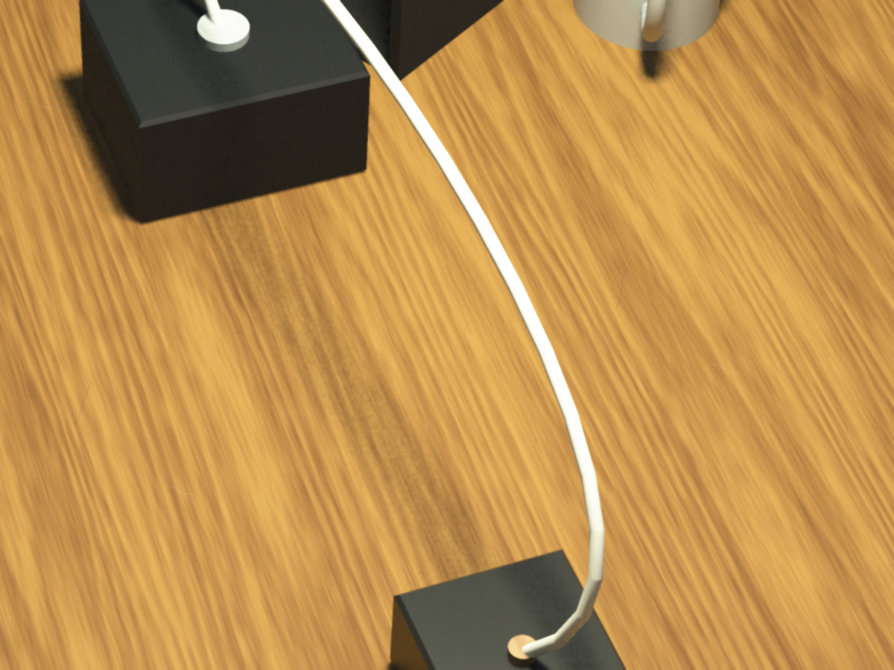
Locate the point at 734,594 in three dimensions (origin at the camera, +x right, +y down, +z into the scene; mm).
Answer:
(124, 112, 1347)

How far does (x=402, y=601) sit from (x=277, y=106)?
0.292 meters

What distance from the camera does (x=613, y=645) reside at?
4.163 feet

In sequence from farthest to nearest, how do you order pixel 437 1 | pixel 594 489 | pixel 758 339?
1. pixel 437 1
2. pixel 758 339
3. pixel 594 489

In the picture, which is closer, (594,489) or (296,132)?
(594,489)

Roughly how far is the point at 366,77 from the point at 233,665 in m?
0.312

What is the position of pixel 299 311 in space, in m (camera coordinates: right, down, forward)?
(-0.069, -0.011, 1.451)

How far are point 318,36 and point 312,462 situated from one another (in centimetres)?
22.2

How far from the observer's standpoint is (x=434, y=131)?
1.539 metres

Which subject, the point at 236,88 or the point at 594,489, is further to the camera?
the point at 236,88

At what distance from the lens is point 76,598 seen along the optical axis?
1328 mm

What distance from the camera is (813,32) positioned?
160.5cm

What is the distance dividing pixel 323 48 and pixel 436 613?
32.9 cm

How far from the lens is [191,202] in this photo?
148.6 cm

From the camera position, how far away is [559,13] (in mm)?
1605

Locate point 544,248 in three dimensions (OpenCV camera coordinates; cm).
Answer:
(4.7, -4.1, 148.7)

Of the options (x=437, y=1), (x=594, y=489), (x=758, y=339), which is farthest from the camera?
(x=437, y=1)

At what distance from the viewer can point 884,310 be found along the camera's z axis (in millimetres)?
1470

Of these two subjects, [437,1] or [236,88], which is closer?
[236,88]

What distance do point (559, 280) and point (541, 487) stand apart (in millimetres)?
130

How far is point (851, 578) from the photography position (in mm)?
1356

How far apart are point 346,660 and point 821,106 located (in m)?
0.425

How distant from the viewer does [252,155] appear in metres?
1.479
